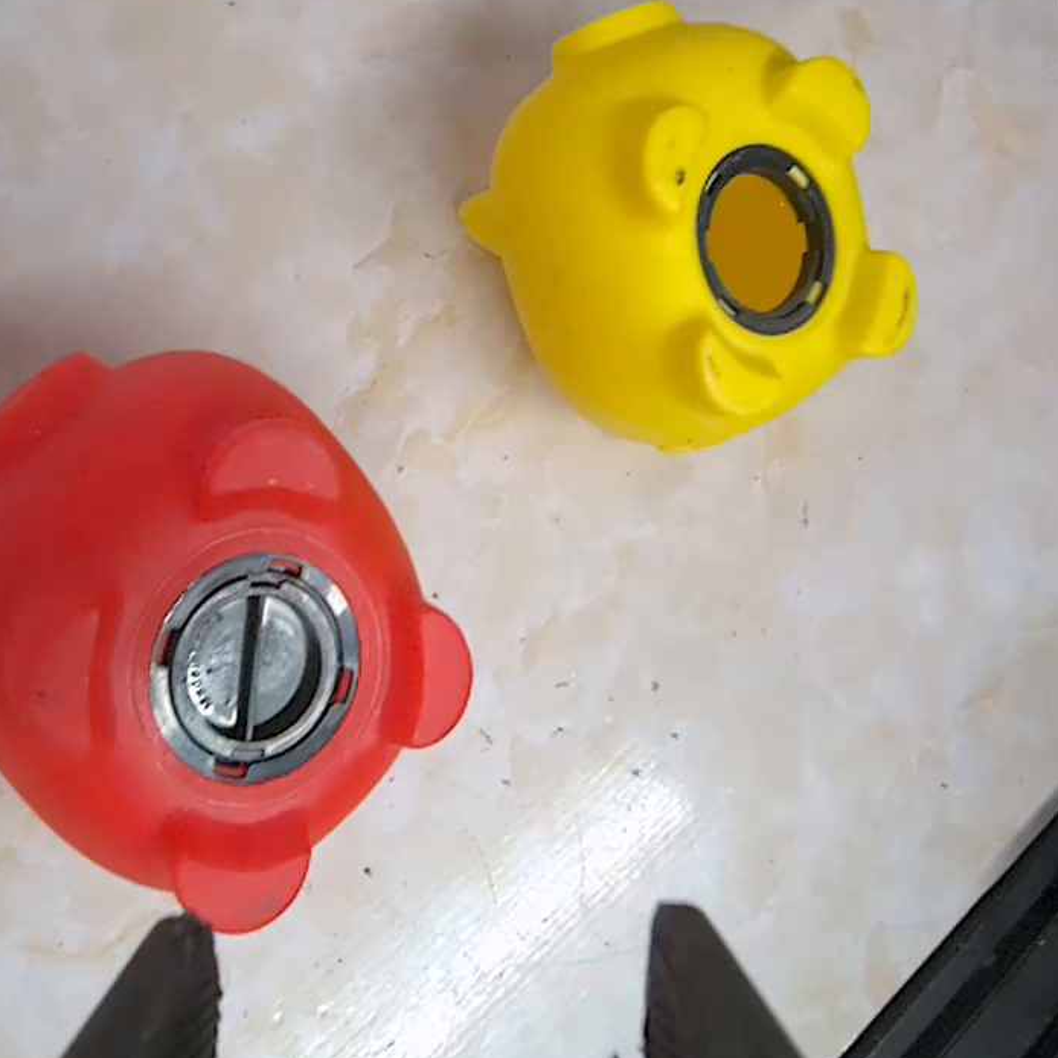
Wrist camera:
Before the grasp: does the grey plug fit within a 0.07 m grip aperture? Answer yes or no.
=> yes
